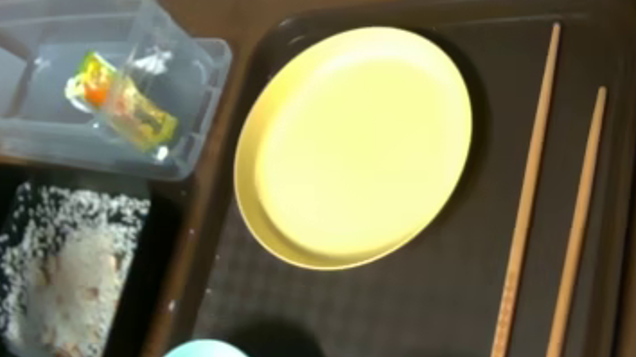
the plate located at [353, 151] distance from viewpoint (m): 0.424
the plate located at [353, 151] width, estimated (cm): 18.5
